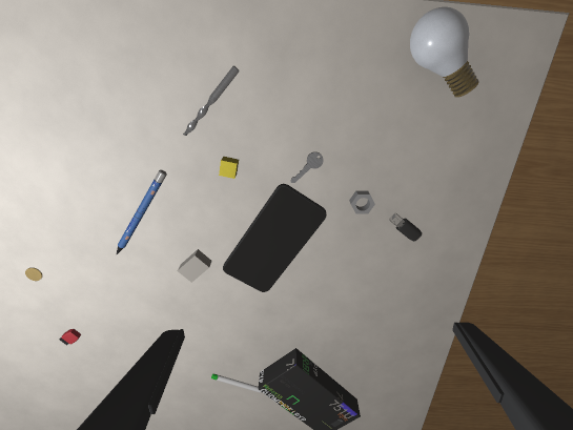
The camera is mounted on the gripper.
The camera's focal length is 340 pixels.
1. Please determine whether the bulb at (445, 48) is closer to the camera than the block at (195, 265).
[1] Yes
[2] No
1
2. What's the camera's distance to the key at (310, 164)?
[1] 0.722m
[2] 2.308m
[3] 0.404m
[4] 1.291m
3
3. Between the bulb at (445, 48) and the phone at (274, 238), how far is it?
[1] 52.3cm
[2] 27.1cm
2
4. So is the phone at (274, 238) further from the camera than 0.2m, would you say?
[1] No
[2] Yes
2
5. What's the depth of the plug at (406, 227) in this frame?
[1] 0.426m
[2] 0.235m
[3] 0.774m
1
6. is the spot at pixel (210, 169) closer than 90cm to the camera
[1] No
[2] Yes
2
